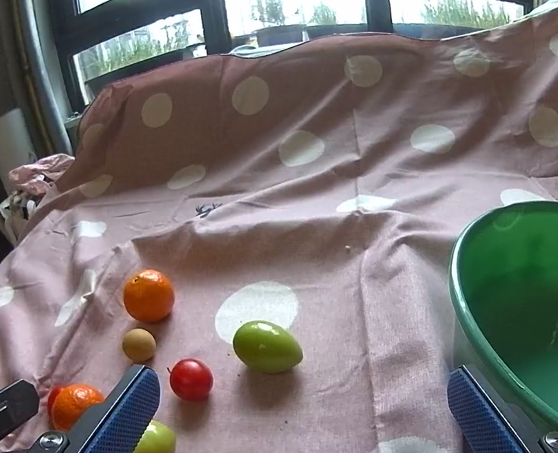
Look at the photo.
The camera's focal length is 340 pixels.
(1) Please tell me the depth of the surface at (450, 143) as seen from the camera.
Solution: 0.459 m.
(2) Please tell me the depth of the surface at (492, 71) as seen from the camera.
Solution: 0.471 m.
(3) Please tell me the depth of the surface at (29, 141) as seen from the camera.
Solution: 0.972 m.
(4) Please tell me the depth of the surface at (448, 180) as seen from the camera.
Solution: 0.408 m.
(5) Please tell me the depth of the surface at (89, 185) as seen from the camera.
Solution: 0.595 m.
